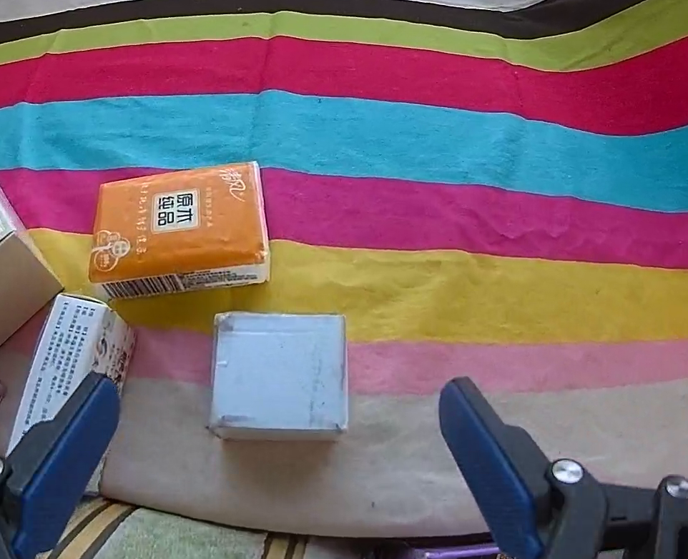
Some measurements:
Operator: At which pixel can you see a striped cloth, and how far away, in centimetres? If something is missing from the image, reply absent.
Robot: (488, 154), 24 centimeters
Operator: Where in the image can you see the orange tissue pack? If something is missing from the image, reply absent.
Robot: (181, 229)
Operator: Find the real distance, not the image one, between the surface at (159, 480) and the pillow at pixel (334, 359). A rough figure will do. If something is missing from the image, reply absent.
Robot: absent
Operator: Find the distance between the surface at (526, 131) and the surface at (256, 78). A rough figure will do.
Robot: 17 centimeters
